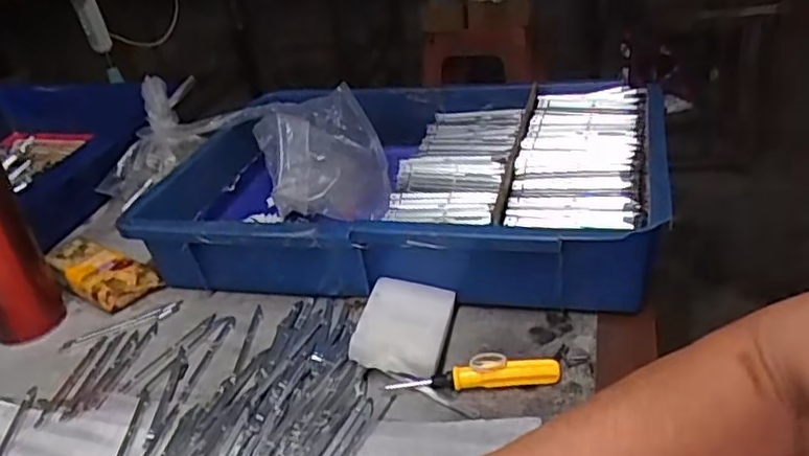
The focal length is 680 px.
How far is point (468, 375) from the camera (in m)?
0.448
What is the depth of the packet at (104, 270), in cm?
61.6
